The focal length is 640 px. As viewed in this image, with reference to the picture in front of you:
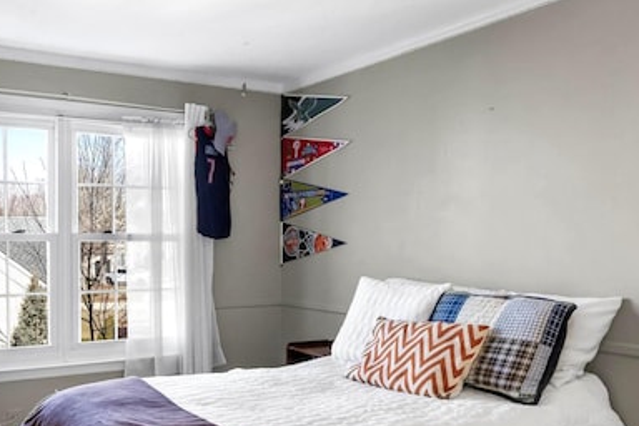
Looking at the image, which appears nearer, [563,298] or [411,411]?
[411,411]

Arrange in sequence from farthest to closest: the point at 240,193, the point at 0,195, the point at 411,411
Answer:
the point at 240,193
the point at 0,195
the point at 411,411

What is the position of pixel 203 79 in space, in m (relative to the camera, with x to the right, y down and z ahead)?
(-0.79, -0.90, 4.33)

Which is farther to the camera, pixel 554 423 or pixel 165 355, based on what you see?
pixel 165 355

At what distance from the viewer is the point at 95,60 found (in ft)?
12.7

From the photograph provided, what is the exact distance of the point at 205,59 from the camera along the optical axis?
3.98 m

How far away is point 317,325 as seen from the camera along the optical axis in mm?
4290

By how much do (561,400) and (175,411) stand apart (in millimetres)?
1435

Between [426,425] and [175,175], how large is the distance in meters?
2.51

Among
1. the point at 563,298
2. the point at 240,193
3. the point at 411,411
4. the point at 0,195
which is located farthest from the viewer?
the point at 240,193

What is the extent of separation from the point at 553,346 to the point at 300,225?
222 cm

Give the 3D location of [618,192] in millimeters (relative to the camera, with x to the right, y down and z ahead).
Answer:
(1196, -79, 2788)

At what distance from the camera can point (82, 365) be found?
3766mm

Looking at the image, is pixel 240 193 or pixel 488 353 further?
pixel 240 193

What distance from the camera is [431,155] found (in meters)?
3.57

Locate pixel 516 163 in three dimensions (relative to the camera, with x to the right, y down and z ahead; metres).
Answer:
(0.91, -0.22, 3.16)

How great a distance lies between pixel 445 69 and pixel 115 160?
2.05 m

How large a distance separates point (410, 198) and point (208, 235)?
1339 millimetres

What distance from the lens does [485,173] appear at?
3292mm

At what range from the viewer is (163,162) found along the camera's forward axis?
4.07 m

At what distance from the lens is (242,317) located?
444 centimetres

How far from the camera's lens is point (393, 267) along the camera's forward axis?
375cm

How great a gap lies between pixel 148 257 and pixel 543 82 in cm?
244
